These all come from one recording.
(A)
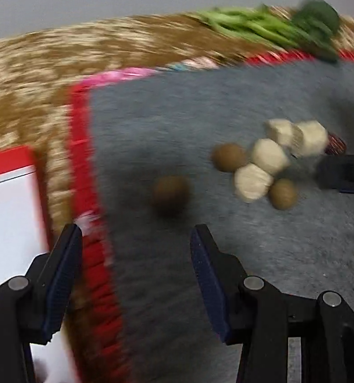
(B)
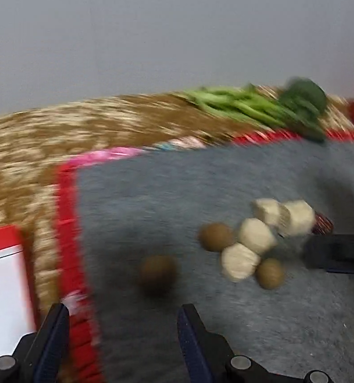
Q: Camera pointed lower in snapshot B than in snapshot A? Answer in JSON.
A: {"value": "no"}
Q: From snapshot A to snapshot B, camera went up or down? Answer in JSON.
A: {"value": "up"}
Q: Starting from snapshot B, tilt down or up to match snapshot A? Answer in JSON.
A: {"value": "down"}
